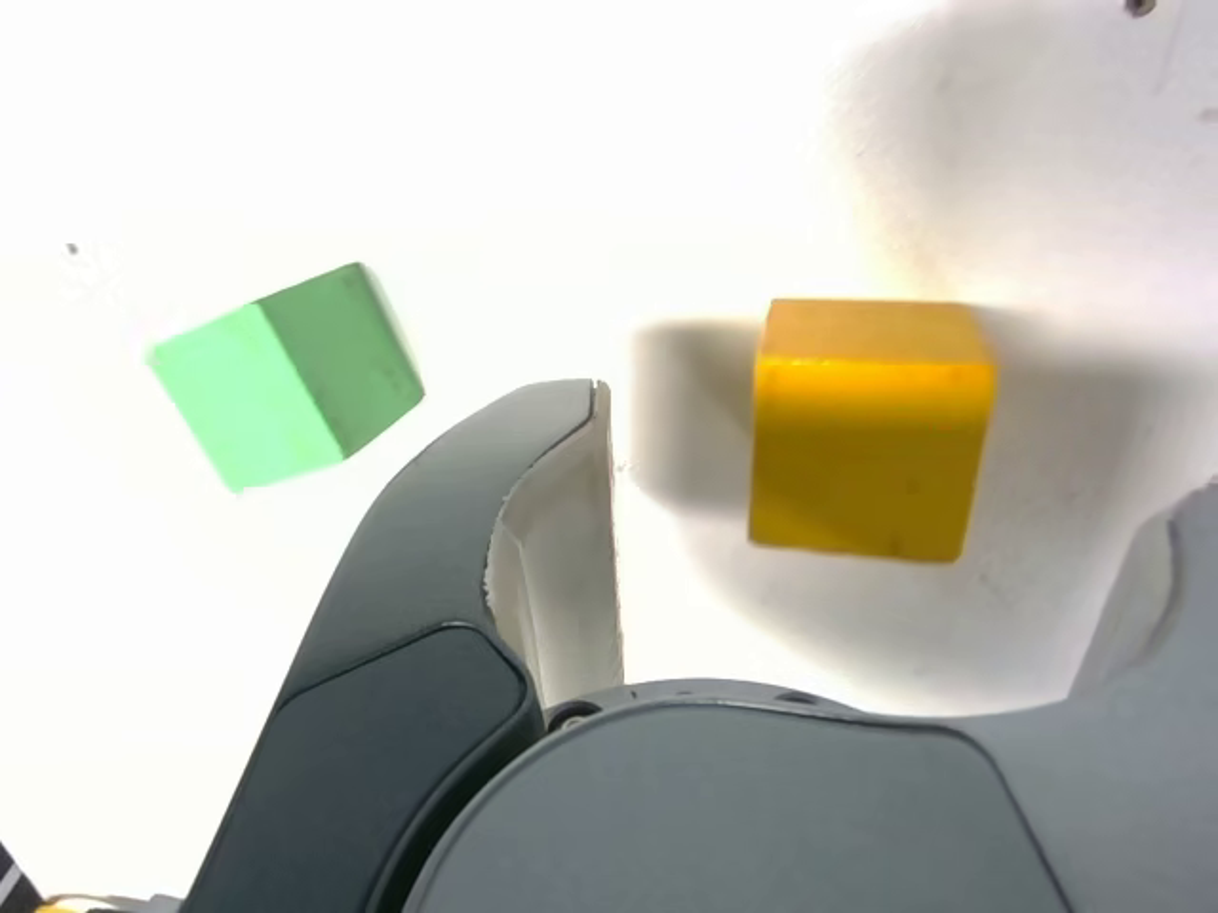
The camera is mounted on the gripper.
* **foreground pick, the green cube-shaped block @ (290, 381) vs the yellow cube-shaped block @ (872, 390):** the yellow cube-shaped block
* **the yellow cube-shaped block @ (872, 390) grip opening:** 40 mm
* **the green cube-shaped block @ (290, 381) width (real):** 54 mm
